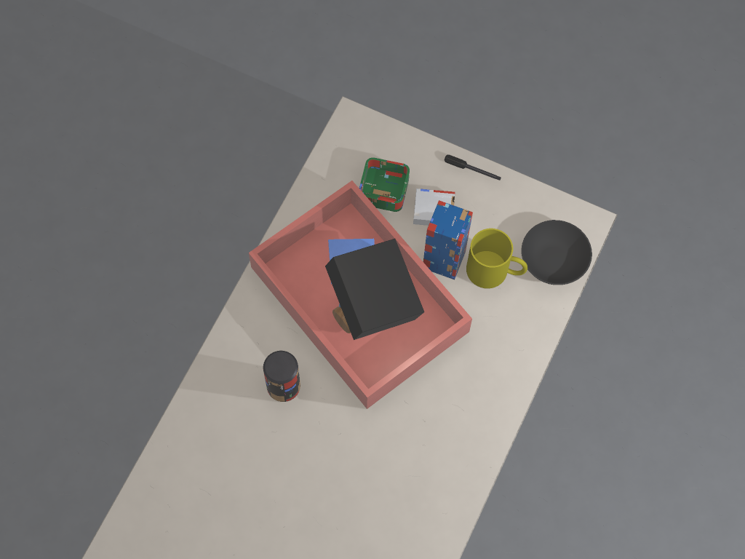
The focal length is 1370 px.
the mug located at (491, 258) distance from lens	9 ft
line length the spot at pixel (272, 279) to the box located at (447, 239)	1 ft
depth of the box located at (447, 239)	9 ft
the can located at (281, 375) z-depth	8 ft
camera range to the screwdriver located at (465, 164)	9 ft
